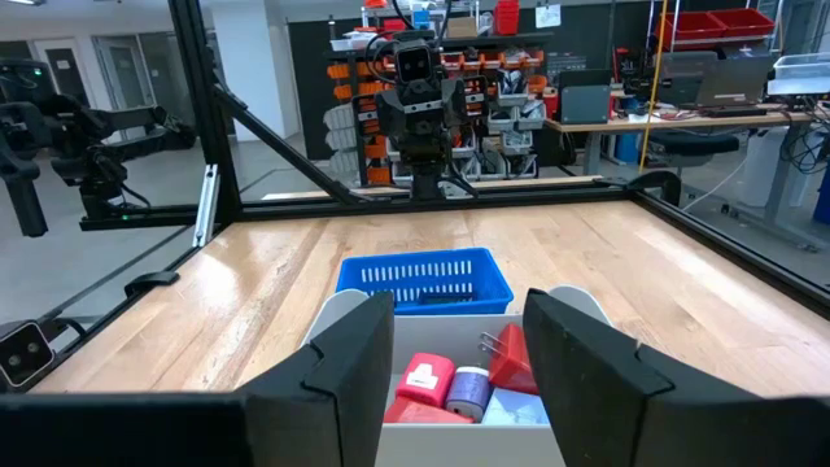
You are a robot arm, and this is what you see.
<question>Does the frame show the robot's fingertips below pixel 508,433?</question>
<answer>No.</answer>
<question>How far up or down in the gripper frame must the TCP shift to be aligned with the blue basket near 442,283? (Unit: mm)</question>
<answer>You'd move 145 mm down.</answer>
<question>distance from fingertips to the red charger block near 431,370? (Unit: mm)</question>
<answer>Distance is 206 mm.</answer>
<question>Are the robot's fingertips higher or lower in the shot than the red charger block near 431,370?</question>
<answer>The robot's fingertips are higher in the shot.</answer>
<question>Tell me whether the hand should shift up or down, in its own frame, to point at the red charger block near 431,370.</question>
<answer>It's down in the gripper's frame.</answer>
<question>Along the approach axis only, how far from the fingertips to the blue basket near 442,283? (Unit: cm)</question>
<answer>29.7 cm forward.</answer>
